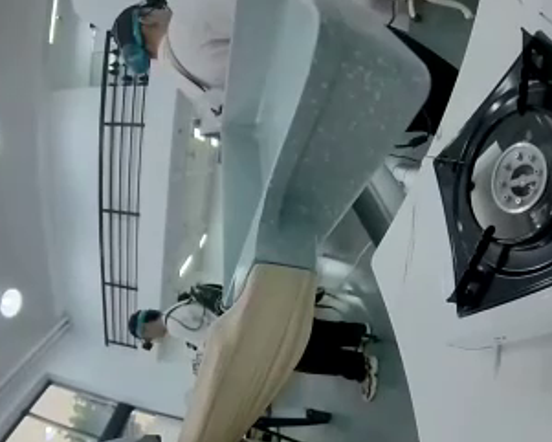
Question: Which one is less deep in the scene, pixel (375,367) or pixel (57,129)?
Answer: pixel (375,367)

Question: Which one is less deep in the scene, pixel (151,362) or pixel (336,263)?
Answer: pixel (336,263)

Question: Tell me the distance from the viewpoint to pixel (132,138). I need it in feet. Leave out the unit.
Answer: 14

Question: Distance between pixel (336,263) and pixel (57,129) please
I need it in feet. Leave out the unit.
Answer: 16

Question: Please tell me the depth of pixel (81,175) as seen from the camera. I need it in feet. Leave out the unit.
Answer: 14

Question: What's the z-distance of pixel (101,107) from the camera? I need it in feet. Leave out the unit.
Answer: 13

